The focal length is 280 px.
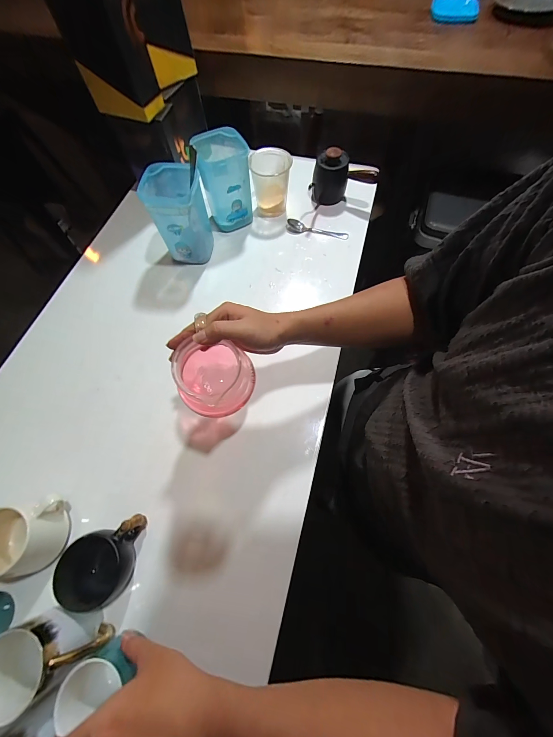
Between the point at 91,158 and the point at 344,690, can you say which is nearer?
the point at 344,690

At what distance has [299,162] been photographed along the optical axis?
0.727 m

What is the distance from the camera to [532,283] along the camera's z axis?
191 millimetres

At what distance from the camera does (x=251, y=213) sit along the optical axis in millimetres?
621

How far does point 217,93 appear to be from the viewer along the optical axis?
2.306 ft

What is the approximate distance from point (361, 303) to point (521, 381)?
203mm

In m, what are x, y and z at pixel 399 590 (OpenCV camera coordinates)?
(0.204, 0.367, 0.460)

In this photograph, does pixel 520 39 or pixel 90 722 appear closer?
pixel 90 722

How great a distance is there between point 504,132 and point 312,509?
3.840ft

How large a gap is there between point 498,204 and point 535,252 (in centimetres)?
9.6

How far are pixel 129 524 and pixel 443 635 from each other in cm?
46.9

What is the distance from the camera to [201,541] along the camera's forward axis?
0.397 metres

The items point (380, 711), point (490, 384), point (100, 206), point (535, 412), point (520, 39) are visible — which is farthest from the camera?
point (100, 206)

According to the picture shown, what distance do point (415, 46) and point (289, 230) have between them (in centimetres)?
46.4

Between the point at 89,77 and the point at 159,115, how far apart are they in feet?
0.385

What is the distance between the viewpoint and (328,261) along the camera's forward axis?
1.957 ft

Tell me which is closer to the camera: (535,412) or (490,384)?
(535,412)

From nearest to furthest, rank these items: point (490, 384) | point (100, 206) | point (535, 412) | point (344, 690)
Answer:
point (535, 412) → point (490, 384) → point (344, 690) → point (100, 206)

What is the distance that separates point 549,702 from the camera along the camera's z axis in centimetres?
16.9

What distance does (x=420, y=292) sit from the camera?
34.2 centimetres

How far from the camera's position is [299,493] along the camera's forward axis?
1.403ft

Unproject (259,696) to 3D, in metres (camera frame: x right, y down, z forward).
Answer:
(-0.015, 0.292, 0.248)

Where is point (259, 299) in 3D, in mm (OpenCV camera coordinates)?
(-35, -140, 567)
